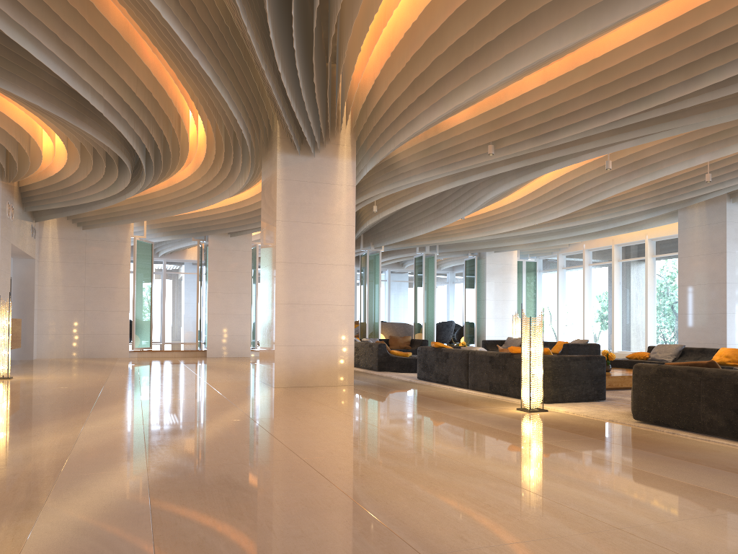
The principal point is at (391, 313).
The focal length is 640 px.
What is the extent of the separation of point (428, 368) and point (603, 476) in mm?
6654

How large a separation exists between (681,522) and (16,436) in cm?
493

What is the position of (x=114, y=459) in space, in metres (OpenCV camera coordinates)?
(-1.88, 0.99, 4.34)

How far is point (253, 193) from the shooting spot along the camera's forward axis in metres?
14.8

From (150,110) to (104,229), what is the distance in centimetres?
1037

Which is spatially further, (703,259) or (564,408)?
(703,259)

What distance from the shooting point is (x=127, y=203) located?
50.7 feet

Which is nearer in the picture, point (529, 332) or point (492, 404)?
point (529, 332)

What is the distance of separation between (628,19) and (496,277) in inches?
635

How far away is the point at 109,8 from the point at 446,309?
24351 millimetres

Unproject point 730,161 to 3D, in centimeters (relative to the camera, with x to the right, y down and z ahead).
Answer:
(581, -261, 1094)

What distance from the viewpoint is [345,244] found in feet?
32.7

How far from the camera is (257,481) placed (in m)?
3.77

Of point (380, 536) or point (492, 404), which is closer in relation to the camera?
point (380, 536)

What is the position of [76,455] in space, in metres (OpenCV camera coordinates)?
(-2.20, 0.99, 4.48)

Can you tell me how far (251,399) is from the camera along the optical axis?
8.01 meters

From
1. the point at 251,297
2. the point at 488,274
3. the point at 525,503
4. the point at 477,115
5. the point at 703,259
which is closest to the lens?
the point at 525,503

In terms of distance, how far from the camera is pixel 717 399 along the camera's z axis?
531cm

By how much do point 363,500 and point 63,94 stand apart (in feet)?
23.0

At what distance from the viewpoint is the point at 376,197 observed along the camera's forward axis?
1300 cm

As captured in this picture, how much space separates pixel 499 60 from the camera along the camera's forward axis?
6690 mm

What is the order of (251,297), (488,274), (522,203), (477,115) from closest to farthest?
(477,115)
(522,203)
(251,297)
(488,274)

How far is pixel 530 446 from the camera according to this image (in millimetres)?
4975
